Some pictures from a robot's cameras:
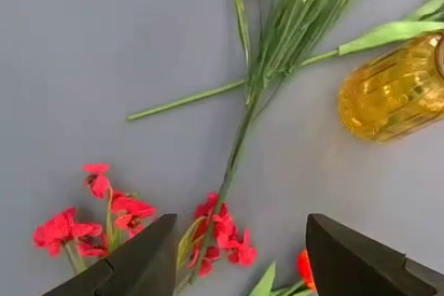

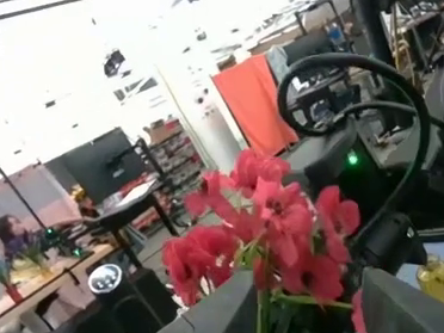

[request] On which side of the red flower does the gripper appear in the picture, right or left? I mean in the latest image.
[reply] left
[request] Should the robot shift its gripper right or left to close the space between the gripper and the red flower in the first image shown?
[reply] left
